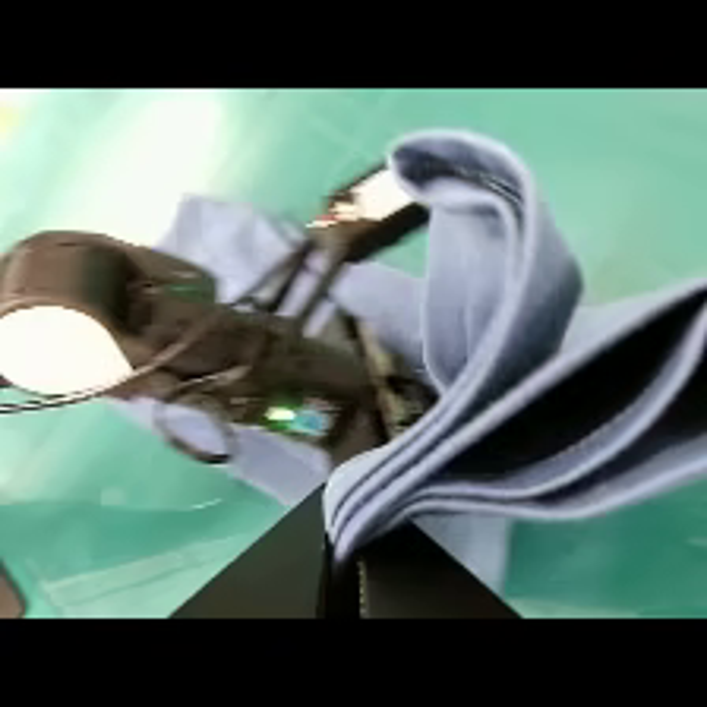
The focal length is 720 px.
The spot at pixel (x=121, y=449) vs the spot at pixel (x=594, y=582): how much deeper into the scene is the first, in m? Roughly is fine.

0.16

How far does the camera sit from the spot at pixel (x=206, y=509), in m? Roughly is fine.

0.49

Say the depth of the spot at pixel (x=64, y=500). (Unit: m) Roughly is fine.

0.55

